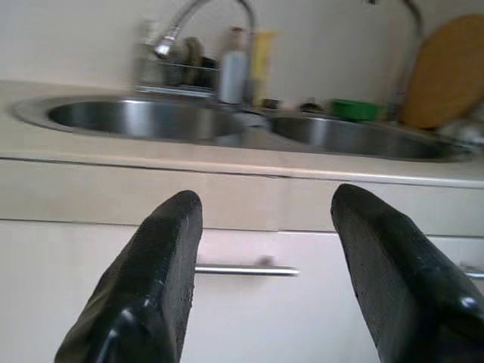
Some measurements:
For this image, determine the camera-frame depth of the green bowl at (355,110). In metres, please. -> 0.829 m
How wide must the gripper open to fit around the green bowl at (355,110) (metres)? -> 0.057 m
